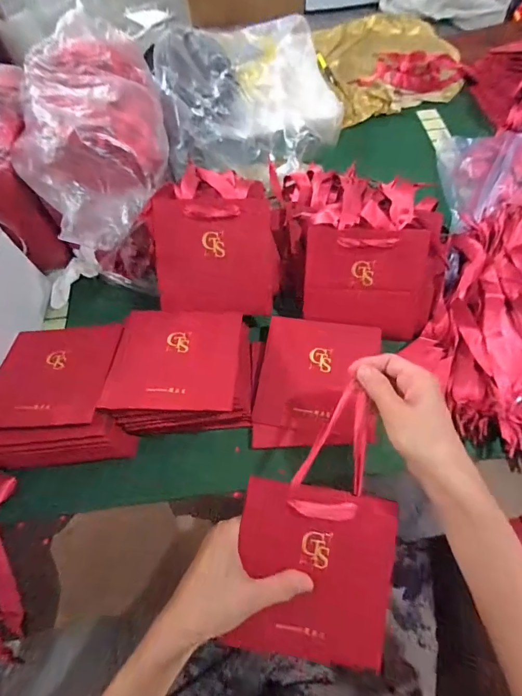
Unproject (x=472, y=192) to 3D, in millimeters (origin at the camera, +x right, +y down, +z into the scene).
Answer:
(324, -239, 573)

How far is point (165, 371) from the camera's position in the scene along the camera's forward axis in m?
0.428

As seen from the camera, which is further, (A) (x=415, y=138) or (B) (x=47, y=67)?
(A) (x=415, y=138)

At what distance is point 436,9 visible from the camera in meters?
1.639

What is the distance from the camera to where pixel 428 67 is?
2.471 ft

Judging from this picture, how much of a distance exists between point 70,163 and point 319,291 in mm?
314

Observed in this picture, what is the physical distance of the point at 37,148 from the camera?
40.3 cm

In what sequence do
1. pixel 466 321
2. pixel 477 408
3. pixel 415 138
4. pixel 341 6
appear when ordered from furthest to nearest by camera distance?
1. pixel 341 6
2. pixel 415 138
3. pixel 466 321
4. pixel 477 408

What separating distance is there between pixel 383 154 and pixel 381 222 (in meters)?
0.292

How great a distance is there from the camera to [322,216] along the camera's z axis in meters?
0.455

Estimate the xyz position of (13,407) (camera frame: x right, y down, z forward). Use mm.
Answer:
(-264, 63, 397)

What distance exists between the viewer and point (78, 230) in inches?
15.82

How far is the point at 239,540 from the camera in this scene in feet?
1.051

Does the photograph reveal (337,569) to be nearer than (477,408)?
Yes

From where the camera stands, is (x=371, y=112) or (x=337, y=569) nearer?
(x=337, y=569)

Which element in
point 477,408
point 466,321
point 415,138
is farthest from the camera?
point 415,138

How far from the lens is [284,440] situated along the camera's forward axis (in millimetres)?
426

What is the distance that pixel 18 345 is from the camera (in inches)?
18.28

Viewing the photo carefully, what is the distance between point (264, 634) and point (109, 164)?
500 millimetres

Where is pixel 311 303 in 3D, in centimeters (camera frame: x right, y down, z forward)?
(6.4, -5.7, 47.8)

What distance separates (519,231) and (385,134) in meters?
0.325

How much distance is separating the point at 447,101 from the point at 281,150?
366 millimetres

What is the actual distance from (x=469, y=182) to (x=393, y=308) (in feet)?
0.953
